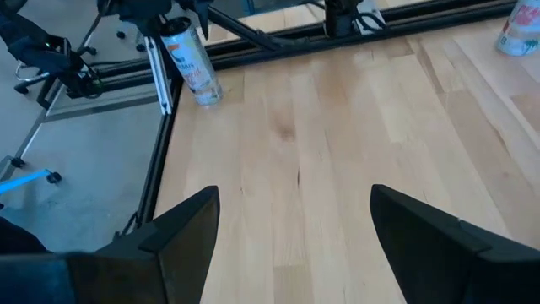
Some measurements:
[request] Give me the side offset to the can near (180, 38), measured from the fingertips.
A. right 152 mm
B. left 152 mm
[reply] B.
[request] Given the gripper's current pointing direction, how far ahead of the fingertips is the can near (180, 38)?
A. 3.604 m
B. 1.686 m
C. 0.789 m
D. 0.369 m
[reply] D.
